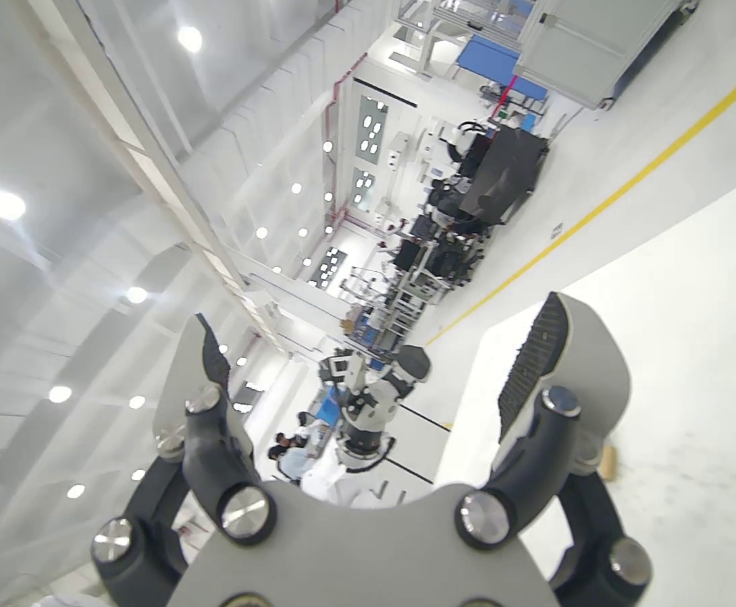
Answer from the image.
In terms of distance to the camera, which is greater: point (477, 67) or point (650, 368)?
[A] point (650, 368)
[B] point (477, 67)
[B] point (477, 67)
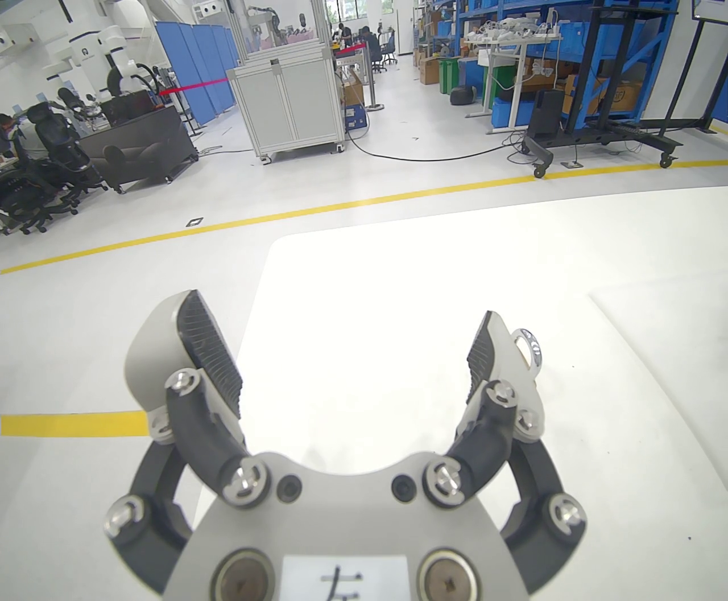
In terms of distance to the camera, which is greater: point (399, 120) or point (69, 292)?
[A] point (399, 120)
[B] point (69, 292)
[A] point (399, 120)
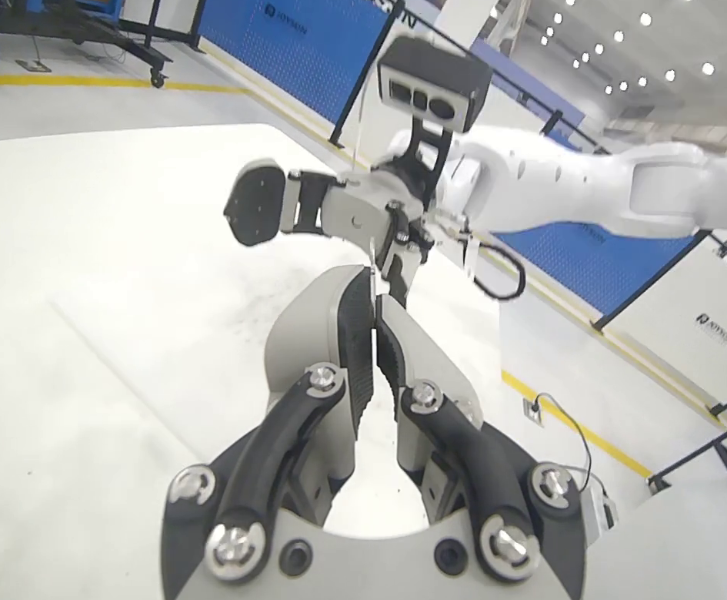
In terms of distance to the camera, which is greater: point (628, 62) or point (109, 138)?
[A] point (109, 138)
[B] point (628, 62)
[B] point (628, 62)
